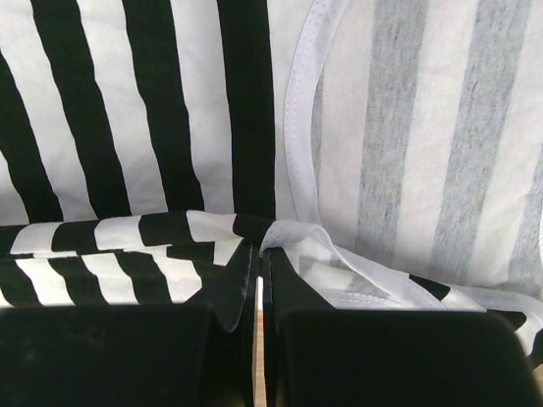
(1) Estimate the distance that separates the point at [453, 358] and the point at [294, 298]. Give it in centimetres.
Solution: about 5.6 centimetres
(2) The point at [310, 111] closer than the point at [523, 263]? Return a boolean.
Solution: true
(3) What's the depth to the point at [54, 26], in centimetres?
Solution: about 15.7 centimetres
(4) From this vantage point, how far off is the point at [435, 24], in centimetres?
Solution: about 14.9 centimetres
